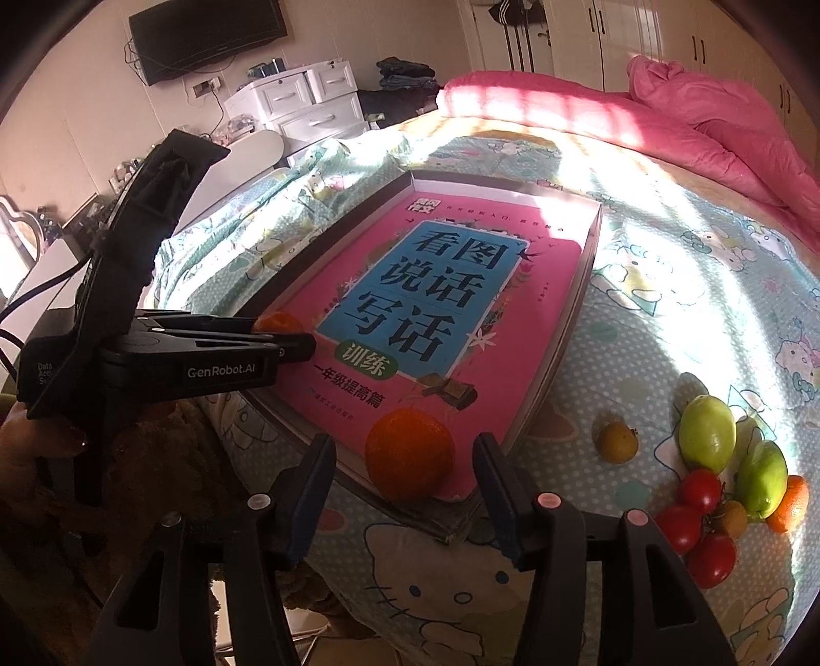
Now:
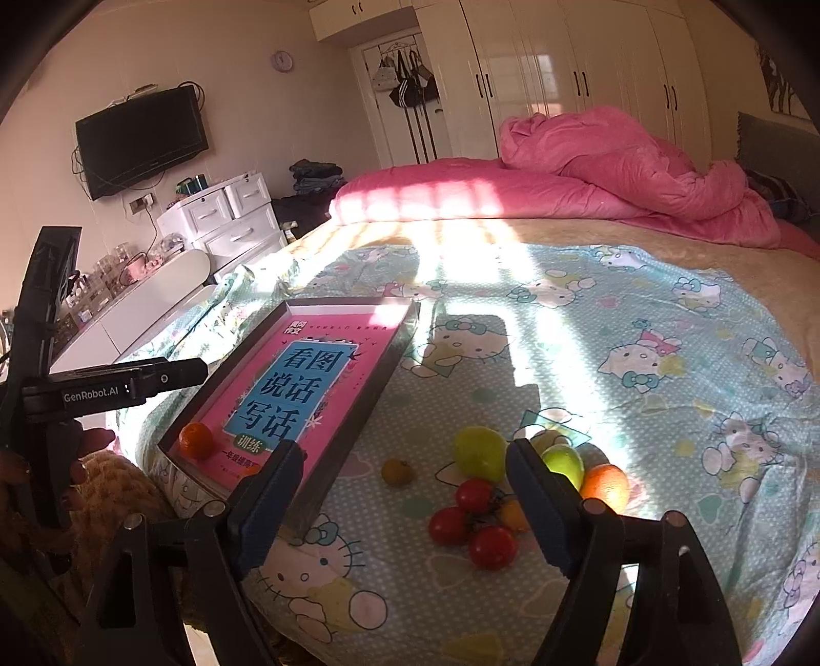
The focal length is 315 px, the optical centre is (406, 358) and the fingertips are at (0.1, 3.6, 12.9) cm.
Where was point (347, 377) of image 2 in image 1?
[523, 281]
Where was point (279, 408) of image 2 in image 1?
[417, 309]
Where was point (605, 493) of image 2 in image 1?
[794, 510]
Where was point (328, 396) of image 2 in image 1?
[501, 304]
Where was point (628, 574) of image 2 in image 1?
out of view
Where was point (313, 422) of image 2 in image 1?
[482, 340]
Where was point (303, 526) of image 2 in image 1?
[469, 514]
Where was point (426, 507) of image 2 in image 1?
[643, 498]
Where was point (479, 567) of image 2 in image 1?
[701, 584]
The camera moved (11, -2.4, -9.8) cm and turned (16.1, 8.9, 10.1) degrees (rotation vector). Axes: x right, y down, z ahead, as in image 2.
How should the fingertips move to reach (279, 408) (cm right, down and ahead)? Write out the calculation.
Same point in image 1: (417, 309)
Lens distortion: too large to triangulate
Estimated depth ≈ 32.1 cm
Right of the camera ≈ -13.9 cm
Down from the camera ≈ 5.5 cm
Offset = (right, down, depth) − fingertips = (-13.9, 5.5, 32.1) − (0.1, 3.6, 12.9) = (-14.0, 1.9, 19.2) cm
Is that point where the fingertips would close? no
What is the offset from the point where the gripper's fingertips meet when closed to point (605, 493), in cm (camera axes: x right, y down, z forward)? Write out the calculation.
Same point in image 1: (794, 510)
Lens distortion: too large to triangulate
Estimated depth ≈ 16.0 cm
Right of the camera ≈ 12.9 cm
Down from the camera ≈ 8.7 cm
Offset = (right, down, depth) − fingertips = (12.9, 8.7, 16.0) − (0.1, 3.6, 12.9) = (12.8, 5.1, 3.1) cm
Is that point where the fingertips would close? no
